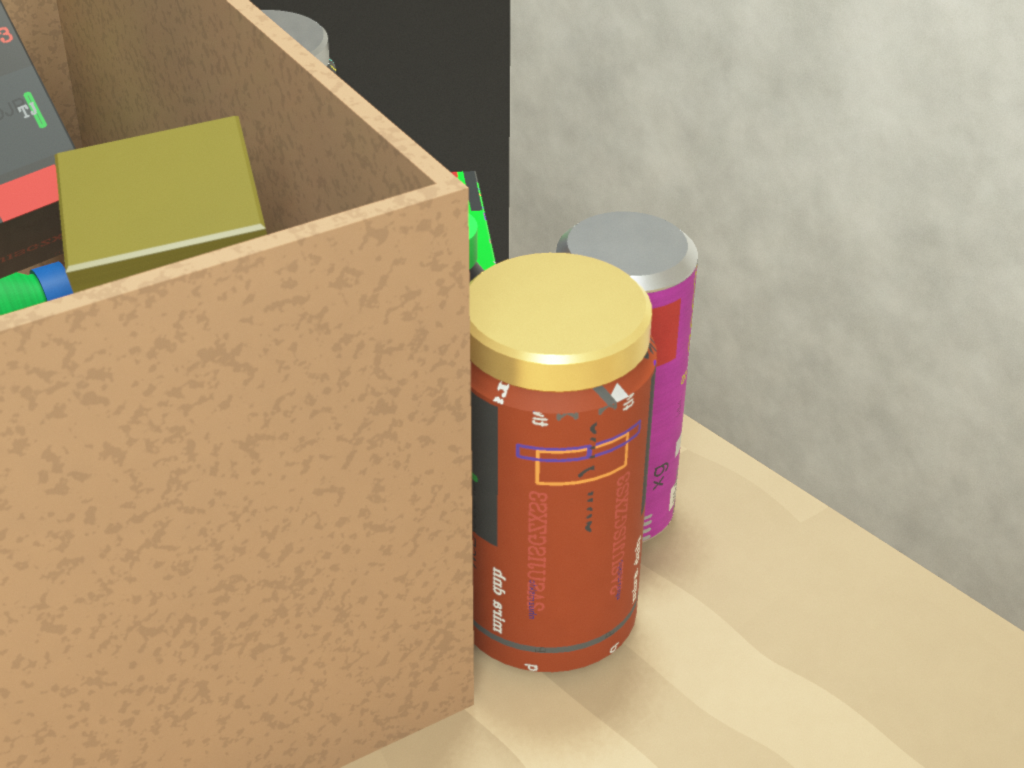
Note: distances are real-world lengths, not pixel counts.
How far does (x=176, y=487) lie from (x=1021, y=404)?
68.0cm

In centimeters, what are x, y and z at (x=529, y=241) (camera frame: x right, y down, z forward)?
(1.5, -11.9, 131.6)

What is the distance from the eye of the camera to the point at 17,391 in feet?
1.323

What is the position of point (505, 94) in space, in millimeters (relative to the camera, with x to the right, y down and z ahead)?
(-10, -458, 2492)

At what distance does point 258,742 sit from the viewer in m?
0.527

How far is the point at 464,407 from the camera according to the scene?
0.495 metres

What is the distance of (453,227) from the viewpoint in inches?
17.85

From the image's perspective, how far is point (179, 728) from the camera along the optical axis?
503 millimetres

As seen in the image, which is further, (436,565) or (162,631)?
(436,565)

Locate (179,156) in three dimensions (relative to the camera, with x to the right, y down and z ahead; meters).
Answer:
(-0.101, -0.069, 0.476)

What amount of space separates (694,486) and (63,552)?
316 millimetres

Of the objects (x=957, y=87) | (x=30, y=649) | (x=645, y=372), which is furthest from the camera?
(x=957, y=87)

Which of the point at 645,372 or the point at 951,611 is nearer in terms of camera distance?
the point at 645,372

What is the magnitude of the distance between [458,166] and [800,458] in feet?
4.057

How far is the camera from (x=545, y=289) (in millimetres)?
534

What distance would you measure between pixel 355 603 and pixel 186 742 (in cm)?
7.0

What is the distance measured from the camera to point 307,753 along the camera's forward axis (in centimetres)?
54.5

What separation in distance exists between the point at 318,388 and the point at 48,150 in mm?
157

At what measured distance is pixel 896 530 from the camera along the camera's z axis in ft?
3.677

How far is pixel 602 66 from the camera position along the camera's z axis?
3.795 feet

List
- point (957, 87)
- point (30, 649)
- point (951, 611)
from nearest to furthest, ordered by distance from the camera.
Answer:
point (30, 649), point (951, 611), point (957, 87)

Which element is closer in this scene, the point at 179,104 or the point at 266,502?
the point at 266,502

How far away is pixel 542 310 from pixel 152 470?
5.78 inches
